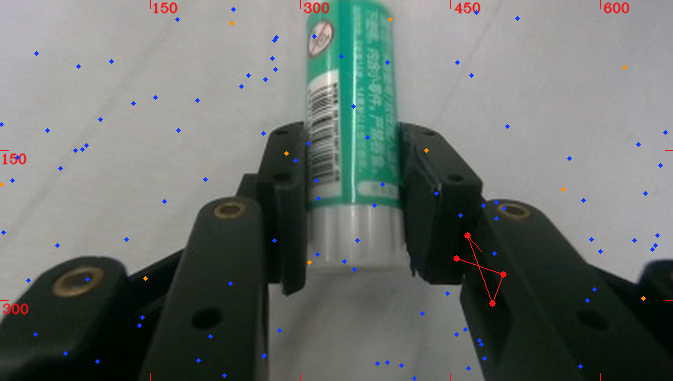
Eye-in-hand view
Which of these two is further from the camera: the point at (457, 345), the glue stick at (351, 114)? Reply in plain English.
Probably the point at (457, 345).
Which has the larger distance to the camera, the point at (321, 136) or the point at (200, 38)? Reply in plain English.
The point at (200, 38).
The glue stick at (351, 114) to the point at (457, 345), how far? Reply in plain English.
3.0 inches or so.
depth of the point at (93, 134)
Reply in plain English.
It's about 4.5 inches away.
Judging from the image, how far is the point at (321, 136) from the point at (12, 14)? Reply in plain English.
My estimate is 4.6 inches.
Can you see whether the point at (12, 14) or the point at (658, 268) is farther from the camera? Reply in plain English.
The point at (12, 14), it's more distant.
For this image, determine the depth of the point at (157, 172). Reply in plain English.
Somewhere near 4.5 inches.
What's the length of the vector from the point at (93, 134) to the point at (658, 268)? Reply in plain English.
approx 5.6 inches
